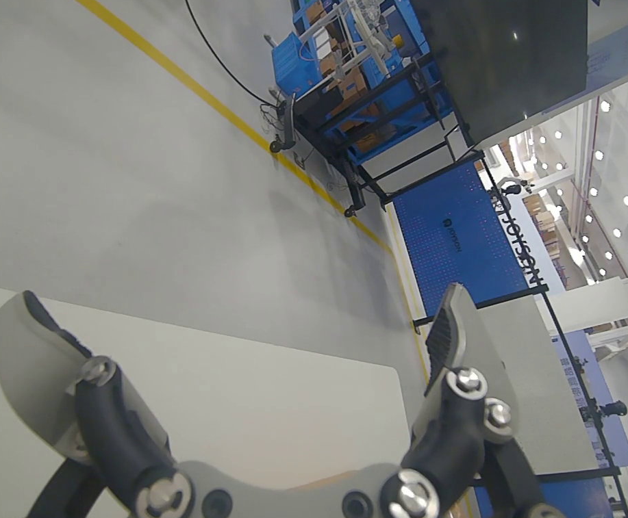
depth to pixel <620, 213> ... 4.84m
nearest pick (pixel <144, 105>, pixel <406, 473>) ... Pixel <406, 473>
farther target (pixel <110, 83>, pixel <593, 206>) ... Pixel <593, 206>
